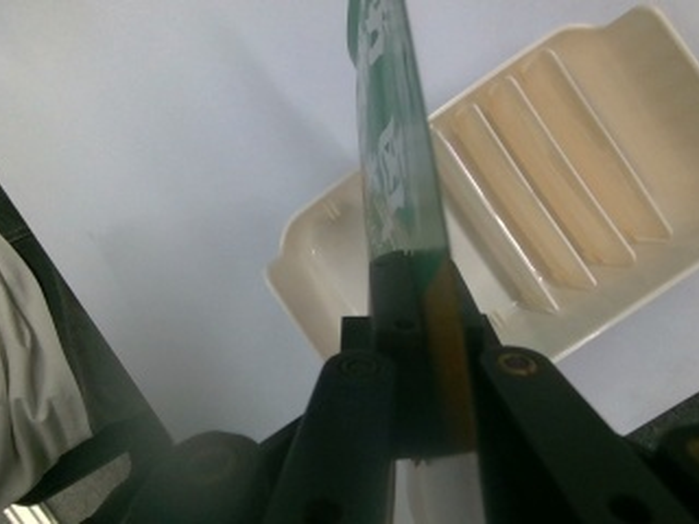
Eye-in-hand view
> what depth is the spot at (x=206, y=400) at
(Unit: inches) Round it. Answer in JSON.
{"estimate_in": 14}
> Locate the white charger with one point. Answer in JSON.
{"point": null}
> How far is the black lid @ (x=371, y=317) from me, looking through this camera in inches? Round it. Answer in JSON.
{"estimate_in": null}
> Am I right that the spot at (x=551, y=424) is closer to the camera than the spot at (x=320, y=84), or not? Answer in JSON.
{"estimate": true}
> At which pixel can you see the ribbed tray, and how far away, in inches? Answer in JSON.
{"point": [558, 219], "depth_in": 12}
